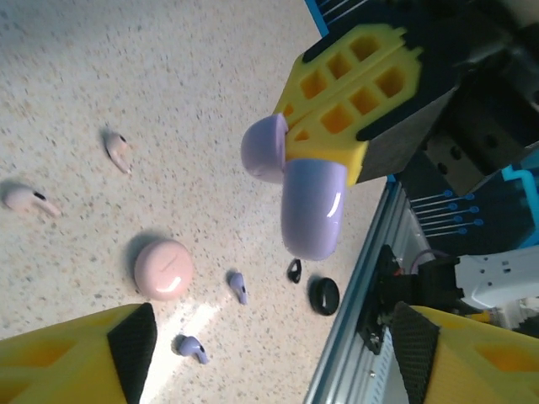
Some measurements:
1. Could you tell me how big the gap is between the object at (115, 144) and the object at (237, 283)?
138 millimetres
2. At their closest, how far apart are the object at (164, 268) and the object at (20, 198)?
61 millimetres
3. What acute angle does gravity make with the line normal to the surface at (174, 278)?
4°
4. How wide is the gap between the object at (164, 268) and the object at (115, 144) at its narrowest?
60 millimetres
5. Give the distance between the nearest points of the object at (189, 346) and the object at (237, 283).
63 millimetres
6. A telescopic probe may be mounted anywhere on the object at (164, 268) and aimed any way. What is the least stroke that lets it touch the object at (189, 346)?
39 millimetres
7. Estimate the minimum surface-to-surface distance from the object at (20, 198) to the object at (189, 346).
137 millimetres
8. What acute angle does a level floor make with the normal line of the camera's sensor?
40°
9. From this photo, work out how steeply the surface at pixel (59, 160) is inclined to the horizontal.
0°
